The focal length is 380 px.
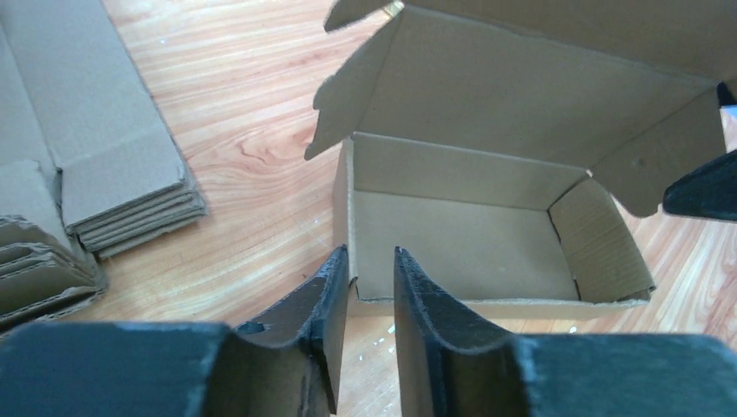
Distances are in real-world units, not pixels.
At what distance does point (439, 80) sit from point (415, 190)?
0.321ft

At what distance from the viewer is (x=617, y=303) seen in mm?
220

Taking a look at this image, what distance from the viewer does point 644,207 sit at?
0.759ft

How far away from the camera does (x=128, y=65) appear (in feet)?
0.769

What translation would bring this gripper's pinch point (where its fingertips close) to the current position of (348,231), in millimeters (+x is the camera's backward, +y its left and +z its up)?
(-40, 12, 8)

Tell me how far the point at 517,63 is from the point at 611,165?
4.70 inches

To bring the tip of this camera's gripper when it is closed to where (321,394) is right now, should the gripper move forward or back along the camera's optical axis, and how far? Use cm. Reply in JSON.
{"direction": "back", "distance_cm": 6.8}

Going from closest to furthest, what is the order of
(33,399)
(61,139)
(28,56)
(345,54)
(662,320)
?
(33,399) → (61,139) → (28,56) → (662,320) → (345,54)

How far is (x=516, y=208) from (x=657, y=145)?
101mm

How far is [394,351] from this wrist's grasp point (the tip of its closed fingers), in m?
0.088

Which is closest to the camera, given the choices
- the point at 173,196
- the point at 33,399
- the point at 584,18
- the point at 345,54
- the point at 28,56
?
the point at 33,399

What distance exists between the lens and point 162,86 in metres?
0.277

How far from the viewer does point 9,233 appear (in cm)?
12.5

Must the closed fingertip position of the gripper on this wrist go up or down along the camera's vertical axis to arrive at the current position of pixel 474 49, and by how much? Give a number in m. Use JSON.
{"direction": "up", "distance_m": 0.091}

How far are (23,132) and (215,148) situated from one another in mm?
100

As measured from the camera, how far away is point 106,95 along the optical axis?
0.734 ft

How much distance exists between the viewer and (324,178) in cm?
26.8

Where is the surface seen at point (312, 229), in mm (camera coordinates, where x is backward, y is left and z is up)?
(-242, 40, -11)

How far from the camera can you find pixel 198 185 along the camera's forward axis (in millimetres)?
239

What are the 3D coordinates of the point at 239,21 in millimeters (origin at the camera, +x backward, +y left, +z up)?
(-344, 126, 176)

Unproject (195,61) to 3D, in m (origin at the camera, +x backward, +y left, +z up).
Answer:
(-0.301, 0.145, 0.122)

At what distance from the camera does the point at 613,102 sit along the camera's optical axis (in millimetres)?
202

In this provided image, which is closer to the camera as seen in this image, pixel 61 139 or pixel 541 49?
pixel 541 49

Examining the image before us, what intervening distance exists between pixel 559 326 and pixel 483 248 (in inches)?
2.76

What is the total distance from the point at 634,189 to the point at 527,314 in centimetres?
10.5

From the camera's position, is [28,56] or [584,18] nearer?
[584,18]

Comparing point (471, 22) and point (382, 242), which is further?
point (382, 242)
